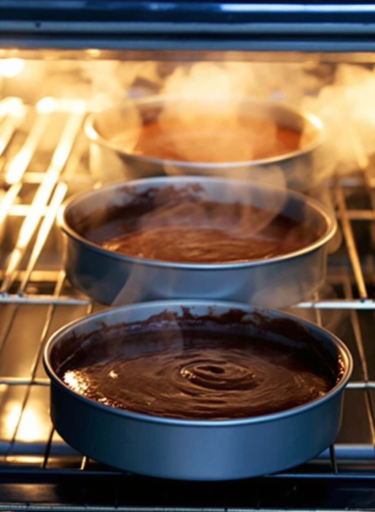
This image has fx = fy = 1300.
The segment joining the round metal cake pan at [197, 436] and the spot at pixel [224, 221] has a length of forty-four centimetres.
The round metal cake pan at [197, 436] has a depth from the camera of ninety-one centimetres.
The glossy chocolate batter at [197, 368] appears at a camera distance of one hundred six centimetres.
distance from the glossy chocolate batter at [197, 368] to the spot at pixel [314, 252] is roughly eighteen centimetres
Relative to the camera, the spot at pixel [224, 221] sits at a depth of one hundred thirty-two centimetres.
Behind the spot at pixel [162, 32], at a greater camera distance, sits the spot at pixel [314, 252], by twenty-seven centimetres.
